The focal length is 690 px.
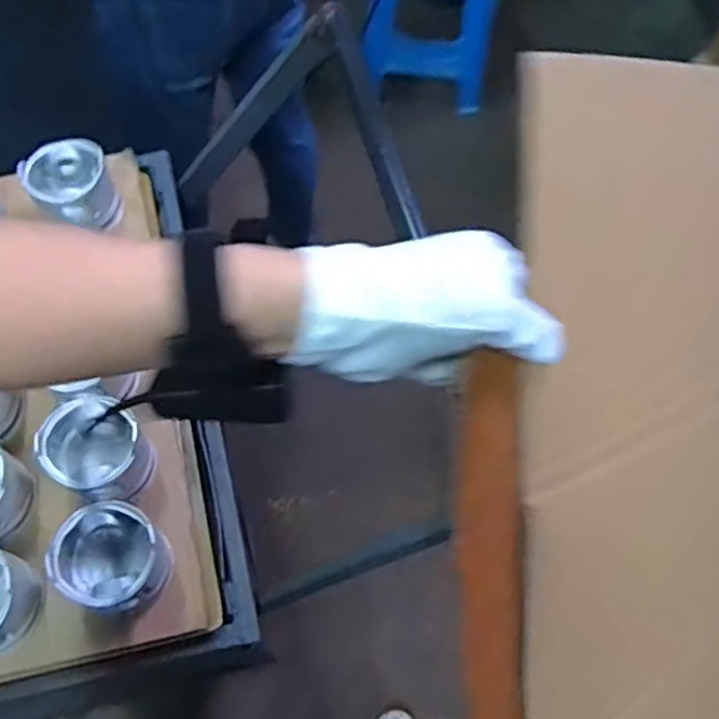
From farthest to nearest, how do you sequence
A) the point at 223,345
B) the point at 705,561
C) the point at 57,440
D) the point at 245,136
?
the point at 245,136, the point at 705,561, the point at 57,440, the point at 223,345

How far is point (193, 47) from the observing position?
1.07 metres

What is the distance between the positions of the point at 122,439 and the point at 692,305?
0.66 m

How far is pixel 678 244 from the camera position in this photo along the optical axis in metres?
0.81

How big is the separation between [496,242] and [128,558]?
0.53 metres

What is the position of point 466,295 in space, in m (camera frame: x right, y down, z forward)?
(0.044, -0.026, 0.297)

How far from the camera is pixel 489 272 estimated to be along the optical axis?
1.003 feet

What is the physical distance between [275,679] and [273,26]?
3.839 ft

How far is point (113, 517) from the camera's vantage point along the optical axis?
2.204 feet

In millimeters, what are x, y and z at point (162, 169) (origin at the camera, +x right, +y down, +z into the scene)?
(-294, -277, 1036)

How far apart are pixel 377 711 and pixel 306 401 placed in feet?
2.05

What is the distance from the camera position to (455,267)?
0.991 ft

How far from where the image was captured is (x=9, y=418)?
764 mm

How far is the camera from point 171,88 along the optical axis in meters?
1.12

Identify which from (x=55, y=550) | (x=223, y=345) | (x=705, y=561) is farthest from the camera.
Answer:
(x=705, y=561)

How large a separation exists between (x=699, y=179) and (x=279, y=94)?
543 millimetres

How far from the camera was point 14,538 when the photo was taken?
0.71 metres

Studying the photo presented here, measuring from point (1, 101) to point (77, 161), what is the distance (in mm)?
707

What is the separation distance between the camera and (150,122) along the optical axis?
1172 millimetres

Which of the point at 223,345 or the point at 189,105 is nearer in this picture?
the point at 223,345

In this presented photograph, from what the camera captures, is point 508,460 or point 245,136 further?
point 245,136

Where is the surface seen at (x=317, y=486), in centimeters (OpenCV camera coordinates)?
(-9.3, 28.1, 148.5)

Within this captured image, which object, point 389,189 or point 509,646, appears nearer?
point 509,646
